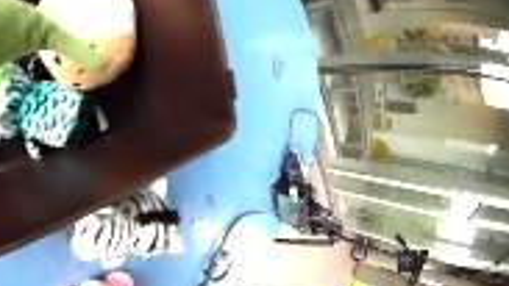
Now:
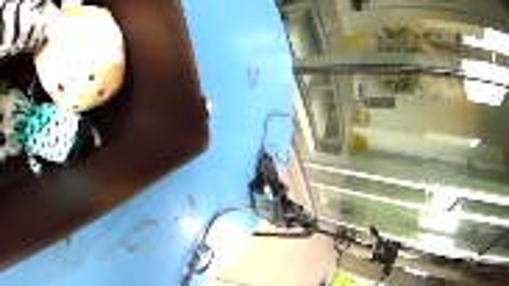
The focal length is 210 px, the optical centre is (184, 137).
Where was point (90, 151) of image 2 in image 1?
[94, 135]
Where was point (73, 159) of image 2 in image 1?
[74, 144]
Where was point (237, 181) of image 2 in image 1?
[260, 183]
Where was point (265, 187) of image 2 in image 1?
[290, 188]
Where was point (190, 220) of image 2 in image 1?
[208, 222]
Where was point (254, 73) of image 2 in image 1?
[278, 64]
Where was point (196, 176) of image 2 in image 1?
[216, 174]
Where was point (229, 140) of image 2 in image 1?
[252, 137]
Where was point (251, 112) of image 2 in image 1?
[276, 107]
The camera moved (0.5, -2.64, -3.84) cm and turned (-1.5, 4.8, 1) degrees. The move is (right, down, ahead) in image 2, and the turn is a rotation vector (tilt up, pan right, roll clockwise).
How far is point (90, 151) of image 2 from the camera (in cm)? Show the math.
Match in image 1: (94, 135)
Lens distortion: too large to triangulate
Depth ~ 30.5 cm
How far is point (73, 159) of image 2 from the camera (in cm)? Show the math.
Match in image 1: (74, 144)
Lens distortion: too large to triangulate
Depth ~ 28.8 cm
